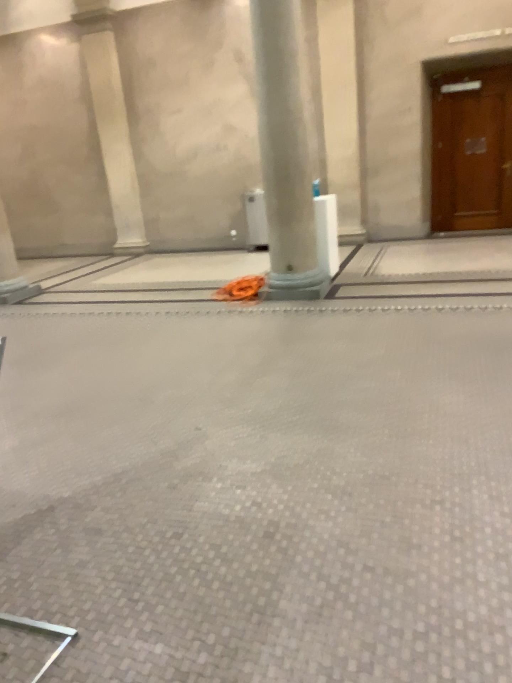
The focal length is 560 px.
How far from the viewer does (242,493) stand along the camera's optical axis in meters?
2.65

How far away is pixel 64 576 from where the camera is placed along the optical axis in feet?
7.26

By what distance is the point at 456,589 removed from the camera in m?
1.97

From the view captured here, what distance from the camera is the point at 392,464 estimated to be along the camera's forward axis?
9.10 feet

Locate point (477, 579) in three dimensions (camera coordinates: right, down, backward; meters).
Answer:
(0.80, 0.88, -2.00)

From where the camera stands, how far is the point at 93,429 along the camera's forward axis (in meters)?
3.48

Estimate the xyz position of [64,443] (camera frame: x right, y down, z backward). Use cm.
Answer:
(-115, 65, -334)

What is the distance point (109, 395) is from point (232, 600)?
88.5 inches

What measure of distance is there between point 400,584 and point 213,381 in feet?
7.47

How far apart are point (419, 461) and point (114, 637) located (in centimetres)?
161

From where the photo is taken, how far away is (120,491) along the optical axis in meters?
2.78

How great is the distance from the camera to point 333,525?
237 cm

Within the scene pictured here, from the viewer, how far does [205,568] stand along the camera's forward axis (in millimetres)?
2188

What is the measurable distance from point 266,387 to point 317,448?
0.94 metres

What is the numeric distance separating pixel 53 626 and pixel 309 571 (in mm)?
939

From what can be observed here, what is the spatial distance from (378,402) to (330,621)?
1.74 meters

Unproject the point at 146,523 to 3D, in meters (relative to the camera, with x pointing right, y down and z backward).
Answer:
(-0.49, 0.85, -2.50)

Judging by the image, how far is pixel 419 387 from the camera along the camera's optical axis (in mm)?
3617
